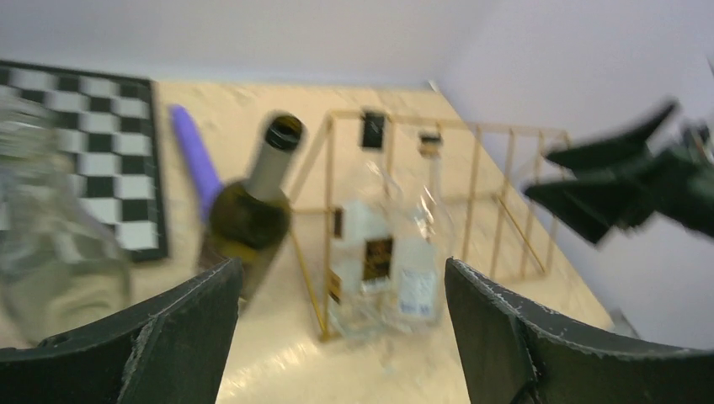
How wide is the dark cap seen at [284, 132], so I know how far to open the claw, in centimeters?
I'd say 2.2 centimeters.
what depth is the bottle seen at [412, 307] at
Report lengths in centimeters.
About 45.6 centimeters.
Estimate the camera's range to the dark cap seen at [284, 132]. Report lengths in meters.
I'd estimate 0.237 meters.
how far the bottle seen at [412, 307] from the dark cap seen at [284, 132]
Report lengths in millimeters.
Just about 304 millimeters.
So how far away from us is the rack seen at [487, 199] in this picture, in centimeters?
That's 81.3 centimeters.
